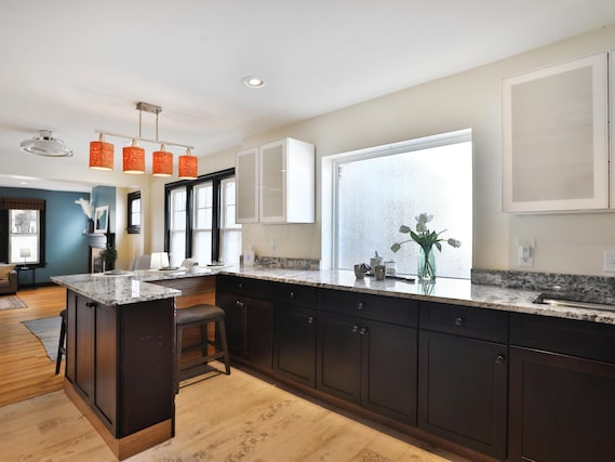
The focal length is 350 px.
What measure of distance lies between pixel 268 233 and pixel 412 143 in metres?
1.87

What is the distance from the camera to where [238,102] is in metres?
3.11

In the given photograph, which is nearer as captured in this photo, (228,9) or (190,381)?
(228,9)

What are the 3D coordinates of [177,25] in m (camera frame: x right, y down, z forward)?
(-0.73, -1.15, 1.95)

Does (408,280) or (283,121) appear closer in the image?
(408,280)

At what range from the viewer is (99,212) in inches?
310

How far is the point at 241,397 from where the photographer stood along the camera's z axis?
2700 mm

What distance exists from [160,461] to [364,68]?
110 inches

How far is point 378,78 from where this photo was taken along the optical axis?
2.67 meters

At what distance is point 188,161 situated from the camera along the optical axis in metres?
3.16

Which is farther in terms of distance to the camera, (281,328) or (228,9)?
(281,328)

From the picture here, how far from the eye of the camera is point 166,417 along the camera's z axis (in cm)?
215

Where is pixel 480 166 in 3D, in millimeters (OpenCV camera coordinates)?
(1191, -448, 2483)

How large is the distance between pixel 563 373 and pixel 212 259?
428 cm

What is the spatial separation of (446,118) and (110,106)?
288 centimetres

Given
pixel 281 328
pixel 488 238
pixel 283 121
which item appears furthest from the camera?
pixel 283 121

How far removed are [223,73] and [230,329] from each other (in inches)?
87.5

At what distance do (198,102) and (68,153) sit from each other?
6.68 feet

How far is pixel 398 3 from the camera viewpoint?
1.81m

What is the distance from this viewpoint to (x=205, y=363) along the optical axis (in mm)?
3152

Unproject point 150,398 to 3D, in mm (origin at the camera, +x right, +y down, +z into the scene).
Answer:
(-940, 1003, 2078)

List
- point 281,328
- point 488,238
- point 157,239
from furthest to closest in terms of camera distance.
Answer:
point 157,239
point 281,328
point 488,238

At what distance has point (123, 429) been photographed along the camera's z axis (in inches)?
77.2
